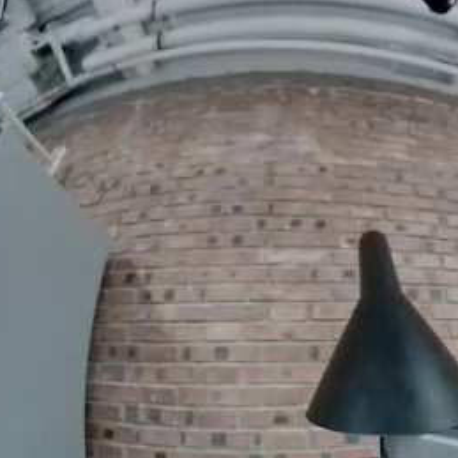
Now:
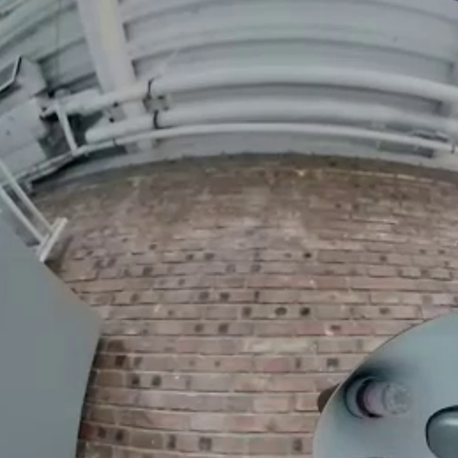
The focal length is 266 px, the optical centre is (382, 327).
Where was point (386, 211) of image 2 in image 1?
[402, 131]
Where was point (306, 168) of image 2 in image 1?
[319, 87]
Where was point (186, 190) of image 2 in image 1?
[192, 109]
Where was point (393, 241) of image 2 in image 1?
[410, 161]
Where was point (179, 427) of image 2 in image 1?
[194, 338]
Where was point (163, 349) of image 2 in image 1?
[175, 263]
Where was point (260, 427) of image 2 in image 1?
[278, 335]
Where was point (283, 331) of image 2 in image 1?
[299, 242]
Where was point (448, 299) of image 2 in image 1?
out of view
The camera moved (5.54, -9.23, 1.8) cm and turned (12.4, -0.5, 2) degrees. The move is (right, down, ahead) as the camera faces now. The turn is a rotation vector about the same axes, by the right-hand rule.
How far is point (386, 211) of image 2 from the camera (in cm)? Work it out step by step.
In image 1: (402, 131)
Lens distortion: too large to triangulate
Depth ≈ 114.7 cm
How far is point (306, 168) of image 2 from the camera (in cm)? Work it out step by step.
In image 1: (319, 87)
Lens distortion: too large to triangulate
Depth ≈ 120.3 cm
